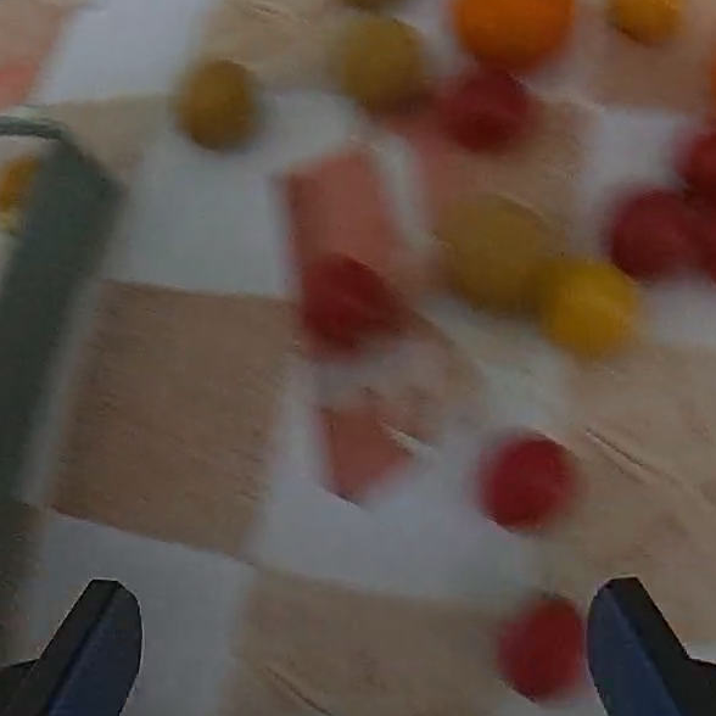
- How broad is the red tomato at [525, 471]?
- 0.8 in
- For this image, determine the depth of the red tomato at [525, 471].
- 5.8 in
- How far would I have to move to get from the dull yellow-green fruit at [221, 93] to the red tomato at [525, 471] in a straight line?
- 5.1 in
- depth of the dull yellow-green fruit at [221, 93]
- 7.5 in
